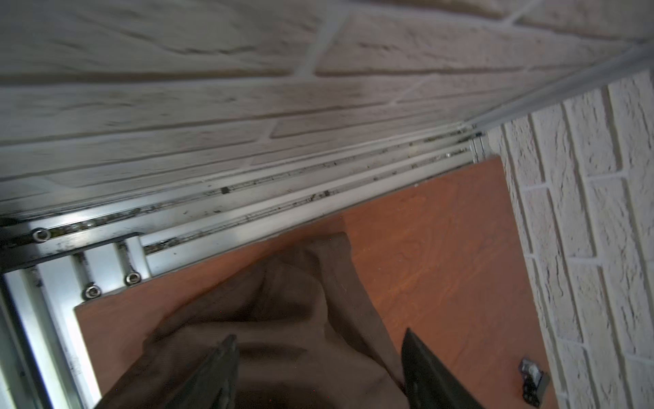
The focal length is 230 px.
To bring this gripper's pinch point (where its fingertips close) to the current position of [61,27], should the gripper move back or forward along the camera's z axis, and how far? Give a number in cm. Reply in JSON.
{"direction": "back", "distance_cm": 3.3}

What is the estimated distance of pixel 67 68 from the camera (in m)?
0.076

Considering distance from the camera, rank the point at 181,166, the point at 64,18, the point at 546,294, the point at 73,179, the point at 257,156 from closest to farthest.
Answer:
the point at 64,18 < the point at 73,179 < the point at 181,166 < the point at 257,156 < the point at 546,294

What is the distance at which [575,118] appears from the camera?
403 millimetres

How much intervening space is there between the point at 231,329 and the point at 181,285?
0.213 feet

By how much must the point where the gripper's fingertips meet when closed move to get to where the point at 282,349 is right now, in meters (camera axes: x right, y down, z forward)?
(-0.036, 0.066, 0.108)

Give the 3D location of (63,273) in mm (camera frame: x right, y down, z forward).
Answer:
(-218, 51, 192)

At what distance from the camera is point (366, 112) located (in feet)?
0.710

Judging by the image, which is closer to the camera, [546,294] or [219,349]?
[219,349]

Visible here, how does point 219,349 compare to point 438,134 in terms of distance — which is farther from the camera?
point 438,134

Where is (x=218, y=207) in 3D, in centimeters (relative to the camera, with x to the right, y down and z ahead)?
(-12.0, -0.2, 26.4)

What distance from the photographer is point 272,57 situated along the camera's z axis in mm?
101

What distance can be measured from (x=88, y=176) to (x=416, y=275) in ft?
1.247

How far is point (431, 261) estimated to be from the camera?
36.9cm

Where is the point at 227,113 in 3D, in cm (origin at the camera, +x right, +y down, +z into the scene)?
(-5.7, -5.3, 13.6)

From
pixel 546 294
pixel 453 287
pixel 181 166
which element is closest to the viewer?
pixel 181 166

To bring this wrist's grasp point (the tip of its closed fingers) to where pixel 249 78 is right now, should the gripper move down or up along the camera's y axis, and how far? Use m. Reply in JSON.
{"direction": "up", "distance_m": 0.110}

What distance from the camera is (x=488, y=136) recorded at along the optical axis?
51.4 cm

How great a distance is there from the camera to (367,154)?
363 mm

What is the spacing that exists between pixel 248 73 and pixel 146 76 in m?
0.040

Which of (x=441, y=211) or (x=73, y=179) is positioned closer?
(x=73, y=179)

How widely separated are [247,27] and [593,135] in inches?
22.89

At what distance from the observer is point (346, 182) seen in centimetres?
33.7

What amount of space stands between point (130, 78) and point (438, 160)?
448mm

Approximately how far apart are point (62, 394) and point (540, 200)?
731mm

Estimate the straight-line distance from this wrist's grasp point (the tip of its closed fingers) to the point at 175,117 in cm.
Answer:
12.8

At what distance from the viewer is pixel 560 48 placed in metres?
0.213
